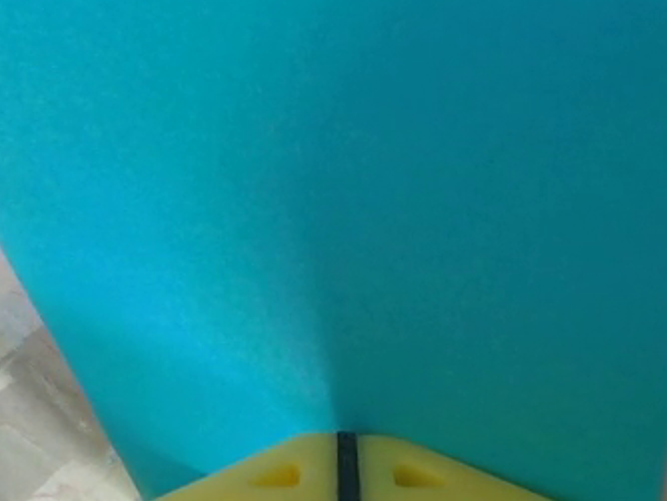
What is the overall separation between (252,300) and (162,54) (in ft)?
0.100

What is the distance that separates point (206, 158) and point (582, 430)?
1.64 inches

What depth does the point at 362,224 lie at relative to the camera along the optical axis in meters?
0.068

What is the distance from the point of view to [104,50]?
0.073 metres

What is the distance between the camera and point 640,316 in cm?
5.7

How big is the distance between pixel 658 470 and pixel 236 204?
0.044 m

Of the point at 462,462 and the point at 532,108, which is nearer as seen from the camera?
the point at 532,108

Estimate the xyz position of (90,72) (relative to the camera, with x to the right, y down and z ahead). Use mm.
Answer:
(-24, -18, 76)

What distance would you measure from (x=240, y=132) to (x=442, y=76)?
23mm

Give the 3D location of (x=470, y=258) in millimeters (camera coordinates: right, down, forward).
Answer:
(11, 1, 63)

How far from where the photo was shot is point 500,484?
77 mm

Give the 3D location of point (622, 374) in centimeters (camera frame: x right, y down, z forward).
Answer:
(2.2, 0.9, 6.1)

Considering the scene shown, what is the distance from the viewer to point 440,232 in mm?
63

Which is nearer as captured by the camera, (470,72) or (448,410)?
(470,72)

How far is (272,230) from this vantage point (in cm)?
7.7

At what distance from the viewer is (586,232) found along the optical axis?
55 millimetres

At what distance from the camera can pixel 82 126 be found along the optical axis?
3.30 inches

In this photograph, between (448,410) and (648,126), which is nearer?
(648,126)

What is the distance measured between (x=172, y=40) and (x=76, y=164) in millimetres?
30

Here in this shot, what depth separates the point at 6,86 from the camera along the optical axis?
88mm

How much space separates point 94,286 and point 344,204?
0.055 metres
